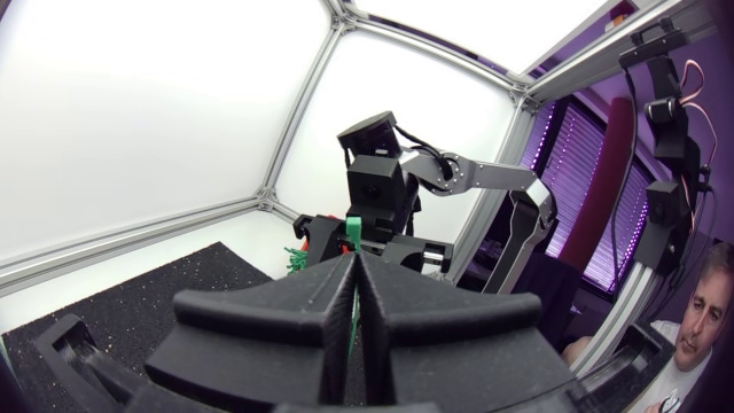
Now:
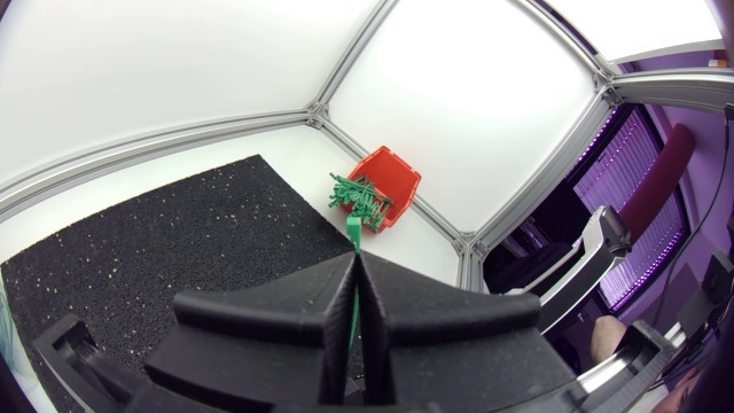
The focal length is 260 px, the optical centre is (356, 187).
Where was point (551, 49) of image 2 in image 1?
[463, 83]
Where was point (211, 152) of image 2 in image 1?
[177, 243]
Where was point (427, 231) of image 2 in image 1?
hidden
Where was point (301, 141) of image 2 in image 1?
[255, 225]
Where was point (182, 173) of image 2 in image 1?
[155, 264]
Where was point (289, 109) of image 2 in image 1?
[240, 197]
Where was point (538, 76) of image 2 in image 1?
[456, 111]
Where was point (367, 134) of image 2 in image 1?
[314, 205]
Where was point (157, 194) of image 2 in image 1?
[137, 282]
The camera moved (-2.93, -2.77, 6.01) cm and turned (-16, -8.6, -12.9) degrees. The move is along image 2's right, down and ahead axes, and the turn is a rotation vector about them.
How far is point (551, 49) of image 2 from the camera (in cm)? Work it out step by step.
Same point in image 1: (463, 83)
Lens distortion: too large to triangulate
Depth by eye ≈ 54.0 cm
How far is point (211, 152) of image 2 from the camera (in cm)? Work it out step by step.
Same point in image 1: (177, 243)
Lens distortion: too large to triangulate
Depth by eye ≈ 49.5 cm
